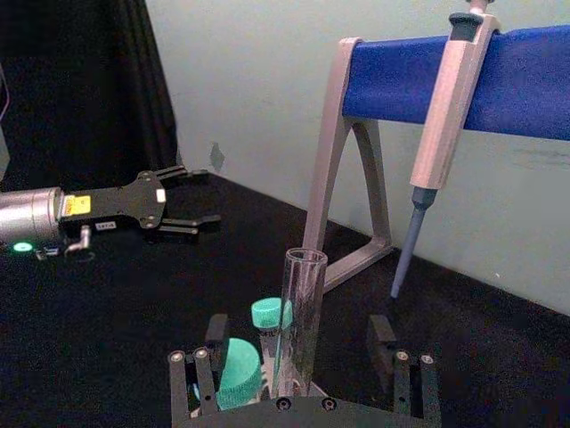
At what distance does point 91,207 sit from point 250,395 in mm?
262

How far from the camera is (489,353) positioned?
322mm

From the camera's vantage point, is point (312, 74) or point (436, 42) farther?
point (312, 74)

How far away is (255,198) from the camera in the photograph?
714 millimetres

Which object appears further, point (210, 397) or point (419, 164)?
point (419, 164)

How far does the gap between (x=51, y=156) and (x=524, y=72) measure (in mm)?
959

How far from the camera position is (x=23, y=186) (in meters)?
0.833

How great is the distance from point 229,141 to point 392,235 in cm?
43.8

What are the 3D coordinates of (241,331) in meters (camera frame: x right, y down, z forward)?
(-0.043, 0.123, 0.367)

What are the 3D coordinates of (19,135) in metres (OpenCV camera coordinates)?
(-0.607, -0.182, 0.799)

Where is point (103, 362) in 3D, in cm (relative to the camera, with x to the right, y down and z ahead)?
(-17.4, 14.4, 33.7)

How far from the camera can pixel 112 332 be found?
0.376 metres

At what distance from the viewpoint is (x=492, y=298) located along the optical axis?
0.391 meters

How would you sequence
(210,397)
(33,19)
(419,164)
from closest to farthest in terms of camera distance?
(210,397) → (419,164) → (33,19)

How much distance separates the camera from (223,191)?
76.4 centimetres

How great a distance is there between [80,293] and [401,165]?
1.465 feet

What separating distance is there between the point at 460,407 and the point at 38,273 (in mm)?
543

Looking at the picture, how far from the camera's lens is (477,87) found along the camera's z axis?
9.89 inches

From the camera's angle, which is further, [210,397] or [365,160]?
[365,160]

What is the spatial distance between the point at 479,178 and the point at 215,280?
33.8 centimetres

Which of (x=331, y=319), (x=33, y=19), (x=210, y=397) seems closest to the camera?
(x=210, y=397)

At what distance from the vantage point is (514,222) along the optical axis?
375mm

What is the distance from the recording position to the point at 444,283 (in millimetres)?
422
